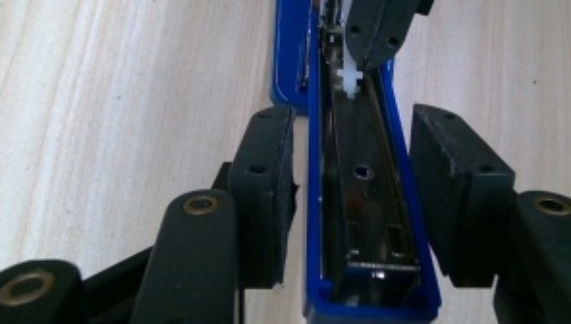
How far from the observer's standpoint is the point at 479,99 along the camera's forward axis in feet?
0.58

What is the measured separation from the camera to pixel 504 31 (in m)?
0.18

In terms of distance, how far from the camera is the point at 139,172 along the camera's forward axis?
0.17 meters

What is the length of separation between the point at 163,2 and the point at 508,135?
0.527 feet

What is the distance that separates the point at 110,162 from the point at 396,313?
13.2 centimetres

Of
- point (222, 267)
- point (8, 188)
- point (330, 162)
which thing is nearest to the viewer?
point (222, 267)

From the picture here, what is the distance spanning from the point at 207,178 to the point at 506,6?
0.519 ft

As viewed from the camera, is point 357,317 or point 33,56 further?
point 33,56

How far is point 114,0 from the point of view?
181 mm

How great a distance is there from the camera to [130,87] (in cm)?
17.5

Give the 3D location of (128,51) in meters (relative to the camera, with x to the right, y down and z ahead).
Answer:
(-0.064, -0.046, 0.177)

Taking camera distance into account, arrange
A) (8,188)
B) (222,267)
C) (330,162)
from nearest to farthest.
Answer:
(222,267) → (330,162) → (8,188)

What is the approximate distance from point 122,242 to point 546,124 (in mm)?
184

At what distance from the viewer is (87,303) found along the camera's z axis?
2.53 inches

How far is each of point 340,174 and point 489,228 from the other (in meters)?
0.03

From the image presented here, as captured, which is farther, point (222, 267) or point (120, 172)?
point (120, 172)

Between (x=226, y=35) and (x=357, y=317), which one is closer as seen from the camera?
(x=357, y=317)

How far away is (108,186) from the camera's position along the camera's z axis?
6.60 inches

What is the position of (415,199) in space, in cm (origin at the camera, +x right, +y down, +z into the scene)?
(2.7, 0.8, 8.4)

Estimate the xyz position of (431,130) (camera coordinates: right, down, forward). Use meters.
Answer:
(0.030, -0.006, 0.082)

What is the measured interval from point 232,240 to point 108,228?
0.382 ft

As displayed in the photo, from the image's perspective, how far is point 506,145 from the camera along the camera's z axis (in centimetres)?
17.4

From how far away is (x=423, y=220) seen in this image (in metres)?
0.08
